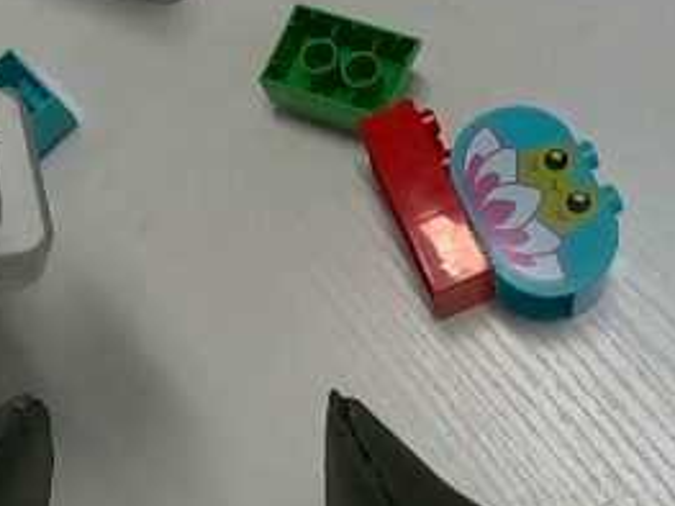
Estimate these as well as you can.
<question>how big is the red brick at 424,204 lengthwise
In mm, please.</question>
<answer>69</answer>
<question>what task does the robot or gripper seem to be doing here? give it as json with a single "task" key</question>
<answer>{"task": "handling toy building bricks on a table"}</answer>
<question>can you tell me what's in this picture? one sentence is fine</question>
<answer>a few colourful toy bricks, including a green one, a red one and a rounded turquoise one with a smiling face and a flower on it, are lying on a pale surface with dark gripper tips at the bottom edge.</answer>
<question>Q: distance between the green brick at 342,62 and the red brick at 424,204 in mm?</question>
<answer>64</answer>
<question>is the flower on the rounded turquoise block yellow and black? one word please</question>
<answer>no</answer>
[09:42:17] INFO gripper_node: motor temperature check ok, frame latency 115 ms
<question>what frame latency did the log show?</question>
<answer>the log showed a frame latency of 115 ms.</answer>
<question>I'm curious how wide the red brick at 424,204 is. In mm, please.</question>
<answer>19</answer>
